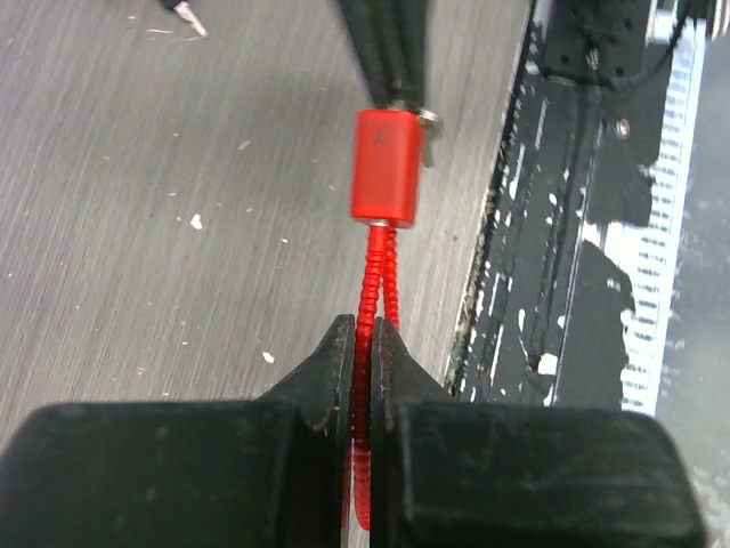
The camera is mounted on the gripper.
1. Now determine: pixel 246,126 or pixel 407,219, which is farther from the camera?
pixel 246,126
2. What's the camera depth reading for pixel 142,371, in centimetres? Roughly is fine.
29
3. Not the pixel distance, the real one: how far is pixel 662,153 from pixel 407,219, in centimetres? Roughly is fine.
29
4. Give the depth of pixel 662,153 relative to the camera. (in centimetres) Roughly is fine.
32
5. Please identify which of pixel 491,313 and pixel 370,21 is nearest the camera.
pixel 370,21
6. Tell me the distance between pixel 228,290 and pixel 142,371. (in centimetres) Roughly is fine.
8
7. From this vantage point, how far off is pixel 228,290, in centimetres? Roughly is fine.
30
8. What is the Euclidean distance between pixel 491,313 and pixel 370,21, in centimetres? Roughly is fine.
22
